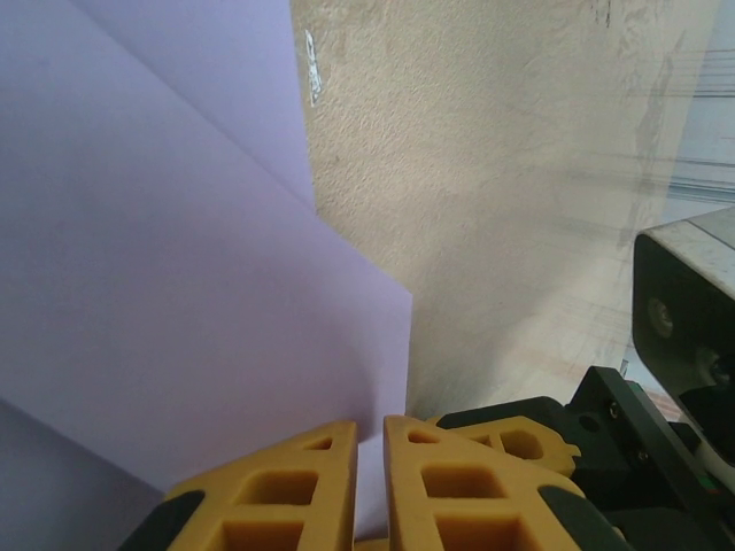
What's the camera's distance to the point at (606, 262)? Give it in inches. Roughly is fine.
The depth is 13 inches.

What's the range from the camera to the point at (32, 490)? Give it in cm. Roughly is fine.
I'd say 6 centimeters.

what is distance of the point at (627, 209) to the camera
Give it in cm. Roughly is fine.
35 centimeters from the camera.

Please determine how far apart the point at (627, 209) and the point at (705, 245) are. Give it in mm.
Somewhere around 290 millimeters.

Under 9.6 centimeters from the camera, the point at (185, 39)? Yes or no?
Yes

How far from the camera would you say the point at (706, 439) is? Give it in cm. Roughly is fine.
The depth is 10 centimeters.

